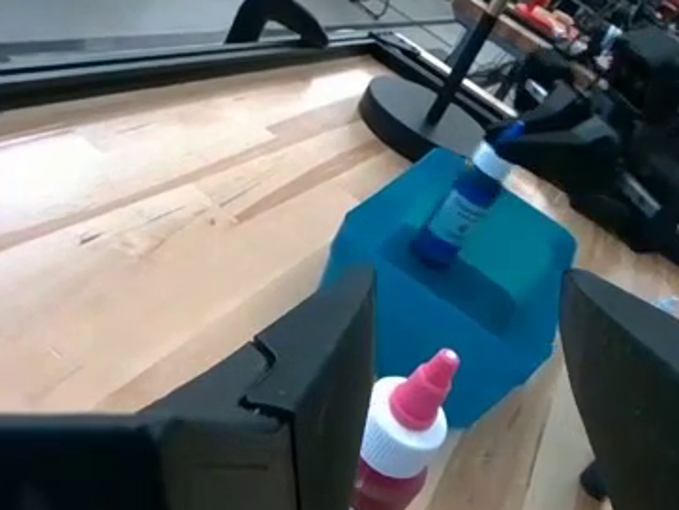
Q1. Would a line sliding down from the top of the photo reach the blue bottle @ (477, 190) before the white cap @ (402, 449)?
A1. Yes

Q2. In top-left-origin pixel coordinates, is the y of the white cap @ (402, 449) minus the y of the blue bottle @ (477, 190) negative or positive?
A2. Positive

